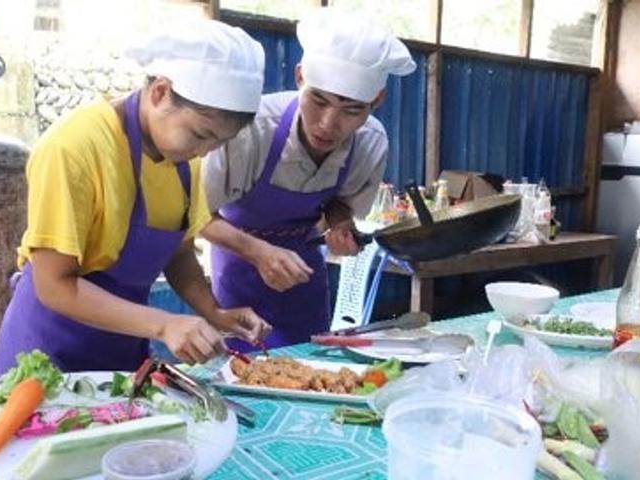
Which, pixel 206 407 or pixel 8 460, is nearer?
pixel 8 460

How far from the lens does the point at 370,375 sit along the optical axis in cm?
135

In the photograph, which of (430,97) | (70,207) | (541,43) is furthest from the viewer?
(541,43)

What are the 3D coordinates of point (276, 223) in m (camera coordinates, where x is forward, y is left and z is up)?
(2.23, 0.15, 0.06)

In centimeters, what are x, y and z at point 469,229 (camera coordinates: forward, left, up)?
(167, -38, 3)

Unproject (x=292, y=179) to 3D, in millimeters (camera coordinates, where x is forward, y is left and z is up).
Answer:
(2168, 90, 198)

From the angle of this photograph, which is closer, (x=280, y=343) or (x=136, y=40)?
(x=136, y=40)

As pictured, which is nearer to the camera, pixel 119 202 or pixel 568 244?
pixel 119 202

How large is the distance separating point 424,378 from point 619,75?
19.6 ft

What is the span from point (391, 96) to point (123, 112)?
11.0 feet

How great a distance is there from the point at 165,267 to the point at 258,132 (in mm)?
542

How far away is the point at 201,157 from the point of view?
1636 mm

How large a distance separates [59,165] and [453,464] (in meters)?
0.97

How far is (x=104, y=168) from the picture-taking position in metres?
1.41

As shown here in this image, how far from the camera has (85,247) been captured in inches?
57.3

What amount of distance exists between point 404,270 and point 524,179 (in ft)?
6.82

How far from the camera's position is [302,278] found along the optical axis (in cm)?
179

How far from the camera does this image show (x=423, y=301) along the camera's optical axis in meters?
3.96

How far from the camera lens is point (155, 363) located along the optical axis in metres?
1.21

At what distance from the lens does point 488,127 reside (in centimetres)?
530

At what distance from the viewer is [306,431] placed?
117 centimetres

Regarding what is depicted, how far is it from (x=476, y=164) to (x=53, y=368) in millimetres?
4529

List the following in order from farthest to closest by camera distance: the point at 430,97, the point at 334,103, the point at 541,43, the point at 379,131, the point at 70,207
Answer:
the point at 541,43
the point at 430,97
the point at 379,131
the point at 334,103
the point at 70,207
